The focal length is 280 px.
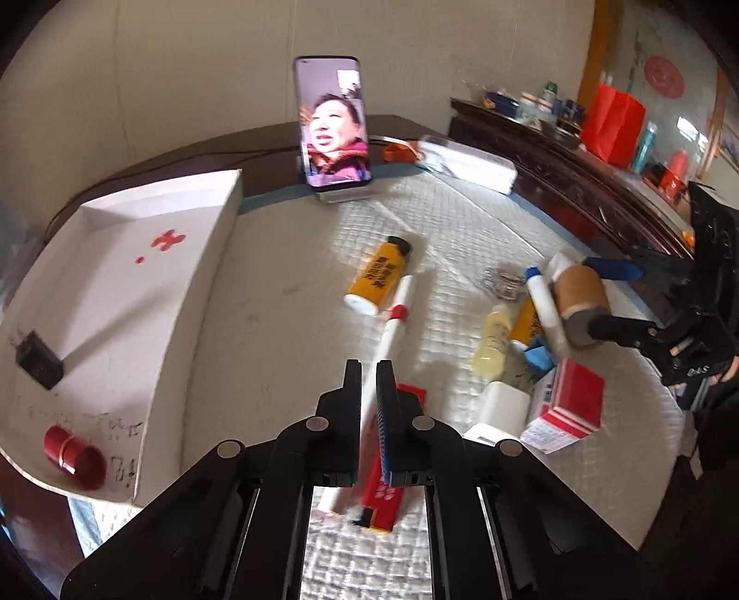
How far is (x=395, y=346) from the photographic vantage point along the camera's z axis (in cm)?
16.9

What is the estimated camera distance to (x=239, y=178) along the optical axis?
0.805 feet

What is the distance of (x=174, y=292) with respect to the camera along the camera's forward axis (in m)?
0.187

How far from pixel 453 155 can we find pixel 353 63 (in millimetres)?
187

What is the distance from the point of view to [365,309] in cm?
19.1

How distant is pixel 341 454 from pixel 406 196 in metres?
0.299

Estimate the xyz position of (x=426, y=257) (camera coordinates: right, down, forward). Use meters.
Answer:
(0.052, -0.039, 0.238)

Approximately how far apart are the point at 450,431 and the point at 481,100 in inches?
42.14

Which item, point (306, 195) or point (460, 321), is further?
point (306, 195)

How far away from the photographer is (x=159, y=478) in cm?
8.4

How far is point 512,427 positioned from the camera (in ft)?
0.386

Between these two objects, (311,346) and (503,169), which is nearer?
(311,346)

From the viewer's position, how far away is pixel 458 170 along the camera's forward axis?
360 millimetres

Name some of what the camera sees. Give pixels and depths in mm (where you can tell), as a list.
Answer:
- red tube (74, 450)
- black block (39, 360)
- yellow bottle (377, 277): 199 mm
- long white pen (400, 305): 188 mm

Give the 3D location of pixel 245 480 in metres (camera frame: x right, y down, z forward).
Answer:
(-0.032, 0.048, 0.061)

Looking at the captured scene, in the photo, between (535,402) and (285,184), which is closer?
(535,402)

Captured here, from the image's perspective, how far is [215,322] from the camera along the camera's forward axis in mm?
174

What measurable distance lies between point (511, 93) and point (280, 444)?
101.9cm
